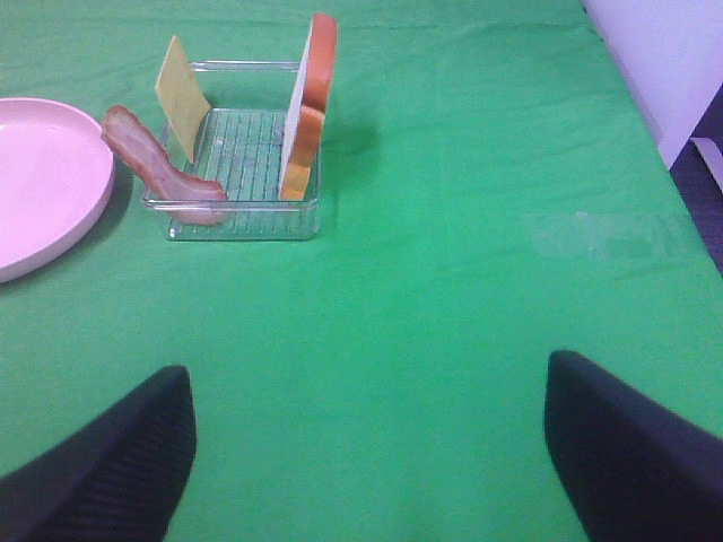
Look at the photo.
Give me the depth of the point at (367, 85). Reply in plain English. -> The point at (367, 85) sits 0.603 meters from the camera.
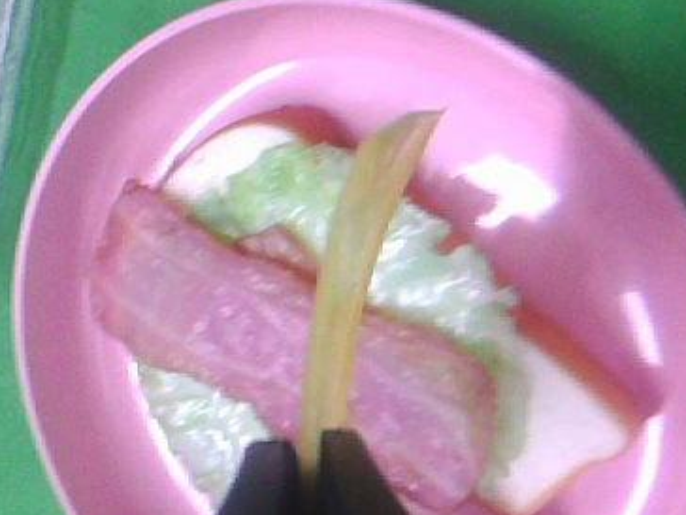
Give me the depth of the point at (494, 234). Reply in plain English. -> The point at (494, 234) sits 0.251 meters from the camera.
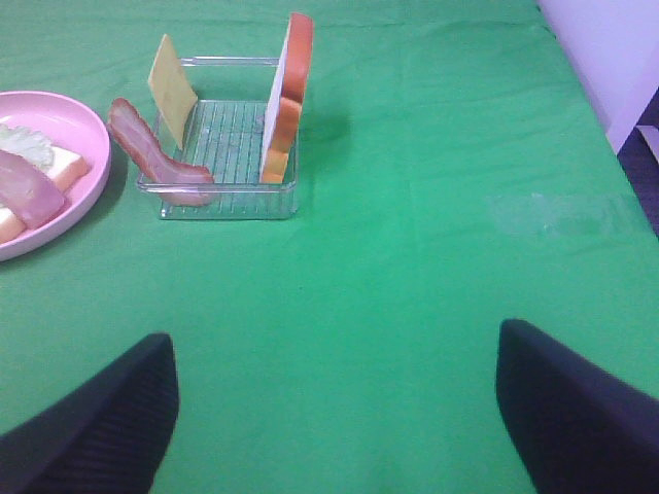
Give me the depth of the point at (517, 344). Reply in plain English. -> The point at (517, 344) sits 0.107 meters from the camera.
